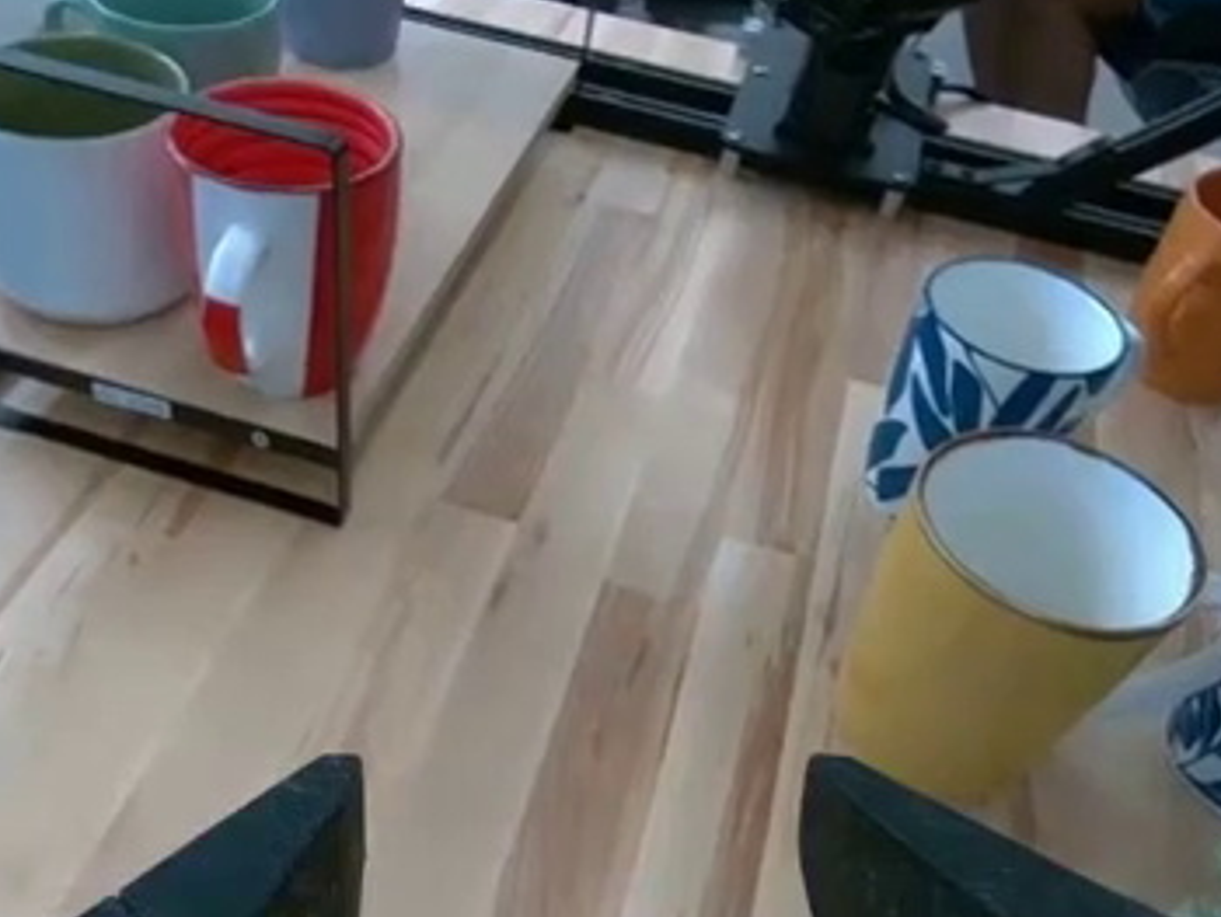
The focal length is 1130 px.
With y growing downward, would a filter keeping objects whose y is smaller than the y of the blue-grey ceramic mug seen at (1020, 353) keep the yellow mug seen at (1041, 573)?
no
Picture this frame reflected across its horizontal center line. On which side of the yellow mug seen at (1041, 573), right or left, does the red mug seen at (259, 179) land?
left
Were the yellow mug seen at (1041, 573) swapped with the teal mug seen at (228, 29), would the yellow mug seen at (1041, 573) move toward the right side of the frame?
no
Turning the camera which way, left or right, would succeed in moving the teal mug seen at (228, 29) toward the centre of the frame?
left
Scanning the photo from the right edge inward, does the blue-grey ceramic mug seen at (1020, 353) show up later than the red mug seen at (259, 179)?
no
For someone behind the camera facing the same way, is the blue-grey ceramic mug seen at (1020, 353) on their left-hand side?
no
